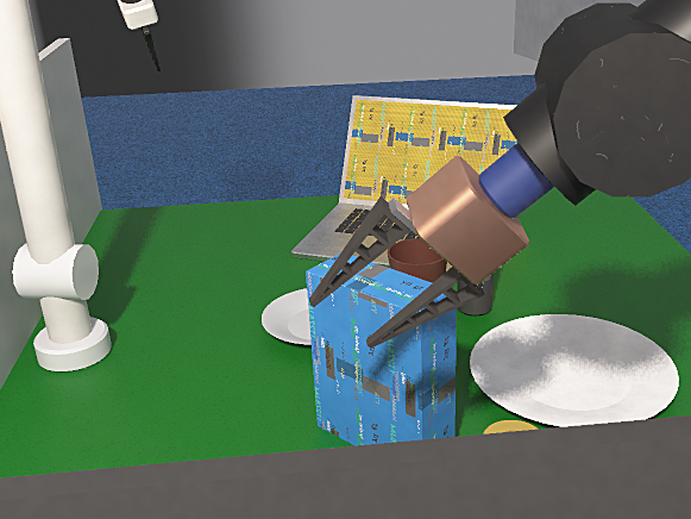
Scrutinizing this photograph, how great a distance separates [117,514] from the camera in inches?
19.32

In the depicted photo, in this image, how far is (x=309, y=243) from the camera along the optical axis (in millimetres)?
1435

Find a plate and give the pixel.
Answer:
[573, 370]

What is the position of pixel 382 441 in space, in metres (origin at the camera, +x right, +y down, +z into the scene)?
(0.042, 0.203, 0.911)

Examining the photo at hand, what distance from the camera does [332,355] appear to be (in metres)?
0.92

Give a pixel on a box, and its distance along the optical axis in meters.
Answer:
[387,374], 0.864 meters

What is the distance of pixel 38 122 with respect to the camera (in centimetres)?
100.8

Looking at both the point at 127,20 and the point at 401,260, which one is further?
the point at 127,20

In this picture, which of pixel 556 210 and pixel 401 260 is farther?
pixel 556 210

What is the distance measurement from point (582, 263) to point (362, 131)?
1.686ft

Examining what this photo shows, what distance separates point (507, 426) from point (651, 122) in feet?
1.72

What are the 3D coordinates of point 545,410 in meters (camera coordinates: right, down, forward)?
(0.243, 0.183, 0.974)

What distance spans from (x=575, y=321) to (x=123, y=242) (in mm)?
828

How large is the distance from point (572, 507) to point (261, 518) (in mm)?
197

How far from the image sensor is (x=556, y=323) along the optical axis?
1143 millimetres

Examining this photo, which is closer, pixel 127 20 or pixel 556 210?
pixel 127 20

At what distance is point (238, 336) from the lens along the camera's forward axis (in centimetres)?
118.7

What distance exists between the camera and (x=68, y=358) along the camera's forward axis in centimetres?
111.4

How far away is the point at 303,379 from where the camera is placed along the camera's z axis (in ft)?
3.54
